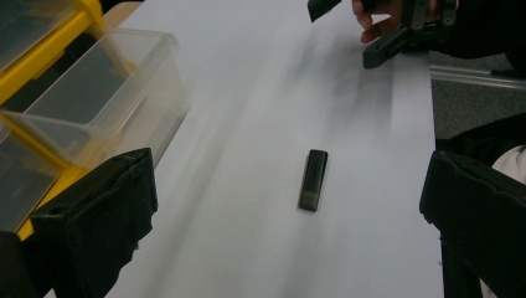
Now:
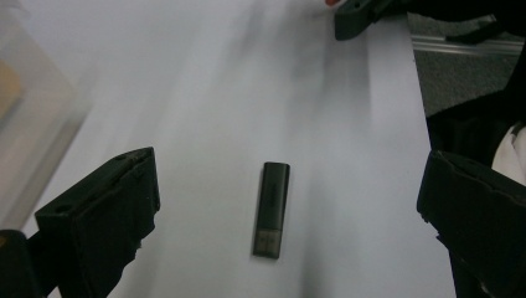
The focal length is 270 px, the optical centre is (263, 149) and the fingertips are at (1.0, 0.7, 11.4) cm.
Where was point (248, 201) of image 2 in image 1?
[297, 174]
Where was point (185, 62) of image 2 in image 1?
[255, 80]
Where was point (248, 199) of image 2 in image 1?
[297, 173]
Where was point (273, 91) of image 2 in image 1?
[317, 103]
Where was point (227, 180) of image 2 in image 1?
[283, 160]
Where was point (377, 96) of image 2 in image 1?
[397, 111]
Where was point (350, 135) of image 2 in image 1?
[373, 138]
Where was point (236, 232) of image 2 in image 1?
[287, 193]
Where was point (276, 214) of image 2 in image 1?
[316, 183]
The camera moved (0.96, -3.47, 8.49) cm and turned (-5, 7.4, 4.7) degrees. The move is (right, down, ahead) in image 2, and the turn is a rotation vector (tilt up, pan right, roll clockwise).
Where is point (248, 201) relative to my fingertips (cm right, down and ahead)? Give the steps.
Same point in image 1: (297, 174)
Lens distortion: small
Without the rotation = (297, 174) rotated by (5, -7.4, -4.7) degrees = (263, 149)
Disparity in y = 149 - 201 = -52 px
Pixels from centre = 149 - 149 = 0 px
Depth = (focal length * move down - pixels from centre * move ahead) / disparity = (270 * (-3.47) - 0 * 8.49) / (-52) = (-936.9 - 0) / (-52) = -936.9 / (-52) = 18.0 cm
Right of the camera = (x - centre x) * depth / focal length = (248 - 263) * 18.0 / 270 = -1.0 cm
Down from the camera = (y - centre y) * depth / focal length = (201 - 149) * 18.0 / 270 = 3.5 cm
From the fingertips = (right, down, depth) - fingertips = (-1.0, 3.5, 18.0) - (1.0, 0.7, 11.4) = (-2.0, 2.8, 6.6) cm
Would the fingertips close on that exact spot? no
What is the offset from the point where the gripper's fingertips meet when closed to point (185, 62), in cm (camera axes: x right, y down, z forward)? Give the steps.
Same point in image 1: (255, 80)
Lens distortion: small
Without the rotation = (255, 80) rotated by (5, -7.4, -4.7) degrees = (212, 55)
Disparity in x = 212 - 185 = 27 px
Pixels from centre = 212 - 263 = -51 px
Depth = (focal length * move right - pixels from centre * move ahead) / disparity = (270 * 0.96 - (-51) * 8.49) / 27 = (259.2 - (-432.99)) / 27 = 692.19 / 27 = 25.6 cm
Right of the camera = (x - centre x) * depth / focal length = (185 - 263) * 25.6 / 270 = -7.4 cm
Down from the camera = (y - centre y) * depth / focal length = (62 - 149) * 25.6 / 270 = -8.2 cm
From the fingertips = (right, down, depth) - fingertips = (-7.4, -8.2, 25.6) - (1.0, 0.7, 11.4) = (-8.4, -8.9, 14.2) cm
Would the fingertips close on that exact spot? no
